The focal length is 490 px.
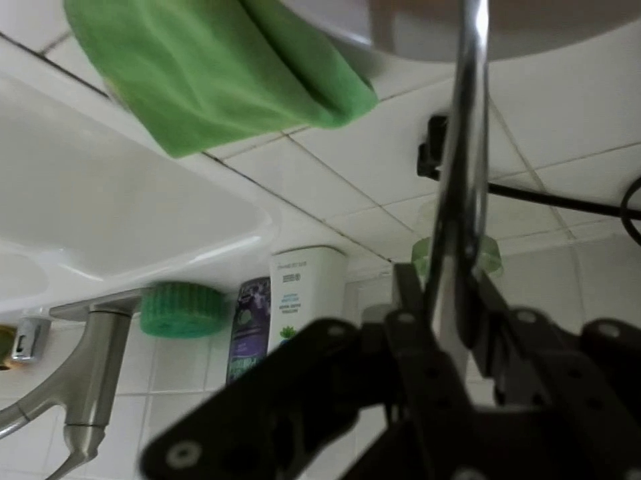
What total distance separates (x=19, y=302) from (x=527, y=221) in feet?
2.278

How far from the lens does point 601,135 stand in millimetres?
269

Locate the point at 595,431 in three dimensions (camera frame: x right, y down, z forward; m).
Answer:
(0.044, 0.031, 0.076)

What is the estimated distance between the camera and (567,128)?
0.266m

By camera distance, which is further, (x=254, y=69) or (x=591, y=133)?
(x=591, y=133)

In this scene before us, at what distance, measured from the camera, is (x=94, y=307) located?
2.216 feet

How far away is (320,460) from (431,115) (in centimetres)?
37.9

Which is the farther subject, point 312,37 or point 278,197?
point 278,197

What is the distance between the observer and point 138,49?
21.6 cm

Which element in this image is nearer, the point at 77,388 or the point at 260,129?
the point at 260,129

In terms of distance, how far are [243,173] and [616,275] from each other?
0.310m

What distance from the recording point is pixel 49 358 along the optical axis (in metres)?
0.838

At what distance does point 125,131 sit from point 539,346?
26.6cm

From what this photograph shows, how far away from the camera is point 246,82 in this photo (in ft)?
0.646

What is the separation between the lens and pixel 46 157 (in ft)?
2.054

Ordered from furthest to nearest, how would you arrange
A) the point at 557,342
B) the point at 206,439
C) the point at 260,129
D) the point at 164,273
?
the point at 164,273, the point at 260,129, the point at 557,342, the point at 206,439

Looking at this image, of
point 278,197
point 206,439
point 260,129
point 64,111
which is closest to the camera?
point 206,439

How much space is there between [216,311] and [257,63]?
0.447 metres

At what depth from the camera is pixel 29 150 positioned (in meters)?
0.613

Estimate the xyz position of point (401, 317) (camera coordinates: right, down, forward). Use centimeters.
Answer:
(2.1, 2.0, 12.5)

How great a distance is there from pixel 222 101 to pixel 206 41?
0.043m

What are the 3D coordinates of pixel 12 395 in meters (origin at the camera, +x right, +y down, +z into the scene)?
(-0.538, 0.274, 0.892)

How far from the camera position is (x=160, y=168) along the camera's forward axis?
581 mm
